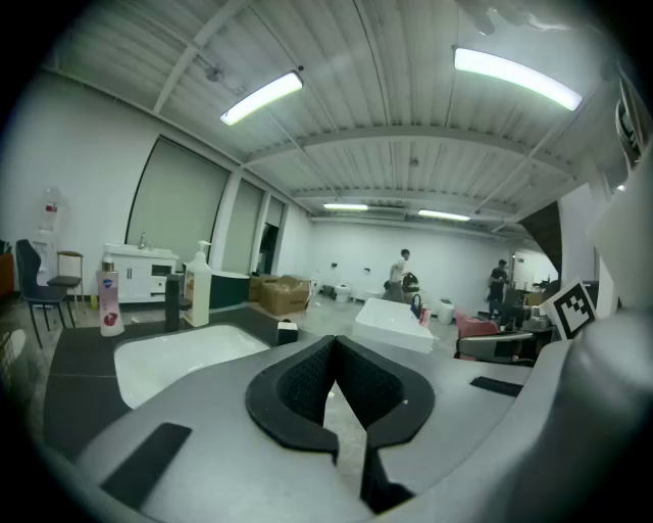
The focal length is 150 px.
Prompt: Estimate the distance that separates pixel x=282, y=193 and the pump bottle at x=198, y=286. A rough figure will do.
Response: around 4.1 m

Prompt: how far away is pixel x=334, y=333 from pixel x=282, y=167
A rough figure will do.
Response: around 3.4 m

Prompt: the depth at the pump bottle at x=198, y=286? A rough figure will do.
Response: around 0.4 m

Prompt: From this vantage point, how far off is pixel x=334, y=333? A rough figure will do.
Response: around 2.3 m

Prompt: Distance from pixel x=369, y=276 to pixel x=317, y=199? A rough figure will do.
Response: around 2.8 m

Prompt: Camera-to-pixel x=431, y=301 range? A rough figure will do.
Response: around 4.0 m

